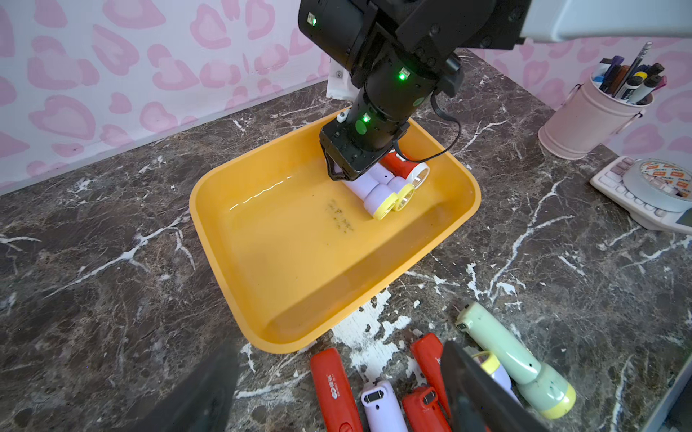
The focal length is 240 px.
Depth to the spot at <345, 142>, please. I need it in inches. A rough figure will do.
11 inches

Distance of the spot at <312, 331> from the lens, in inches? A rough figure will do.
10 inches

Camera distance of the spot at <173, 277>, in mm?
334 millimeters

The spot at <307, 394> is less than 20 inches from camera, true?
yes

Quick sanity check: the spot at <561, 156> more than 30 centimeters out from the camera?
yes

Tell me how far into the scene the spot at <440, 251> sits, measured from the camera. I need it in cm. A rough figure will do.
37 centimeters

